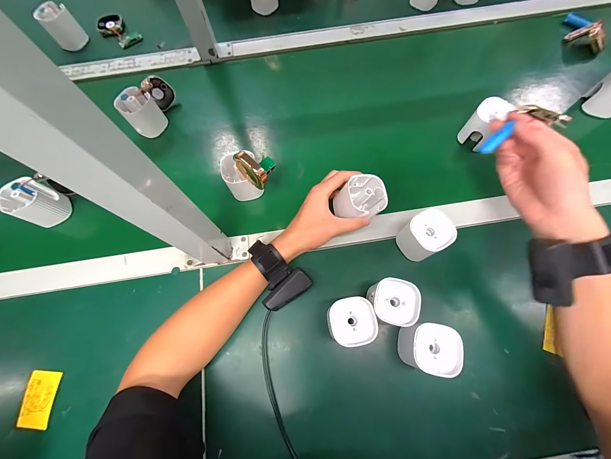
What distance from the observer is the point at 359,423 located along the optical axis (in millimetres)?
339

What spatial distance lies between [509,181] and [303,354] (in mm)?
353

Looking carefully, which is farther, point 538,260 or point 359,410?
point 359,410

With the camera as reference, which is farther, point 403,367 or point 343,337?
point 403,367

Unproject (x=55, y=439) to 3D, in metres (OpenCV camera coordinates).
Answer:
(-0.329, 0.276, 0.343)

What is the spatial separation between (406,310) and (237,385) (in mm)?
243

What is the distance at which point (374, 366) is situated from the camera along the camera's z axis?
1.174ft

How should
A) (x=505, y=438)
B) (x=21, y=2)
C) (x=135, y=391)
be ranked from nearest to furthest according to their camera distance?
(x=135, y=391), (x=505, y=438), (x=21, y=2)

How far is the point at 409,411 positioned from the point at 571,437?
0.629 feet

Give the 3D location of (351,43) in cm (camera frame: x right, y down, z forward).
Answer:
(10.2, -41.3, 58.0)

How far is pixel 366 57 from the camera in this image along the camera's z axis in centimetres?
59.1

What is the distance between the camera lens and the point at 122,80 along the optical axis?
0.539 m

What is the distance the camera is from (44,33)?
0.535m

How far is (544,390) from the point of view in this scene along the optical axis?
339 millimetres

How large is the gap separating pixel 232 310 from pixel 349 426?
0.213 m

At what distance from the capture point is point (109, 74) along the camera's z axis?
56.8 centimetres

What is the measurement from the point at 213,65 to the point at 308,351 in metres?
0.598

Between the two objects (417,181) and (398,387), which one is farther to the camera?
(417,181)

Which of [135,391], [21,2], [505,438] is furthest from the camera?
[21,2]

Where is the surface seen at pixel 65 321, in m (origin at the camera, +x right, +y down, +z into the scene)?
(-0.360, 0.138, 0.391)

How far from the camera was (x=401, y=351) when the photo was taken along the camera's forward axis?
0.354 meters

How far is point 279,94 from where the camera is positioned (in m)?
0.589

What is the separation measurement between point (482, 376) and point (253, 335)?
31.4cm
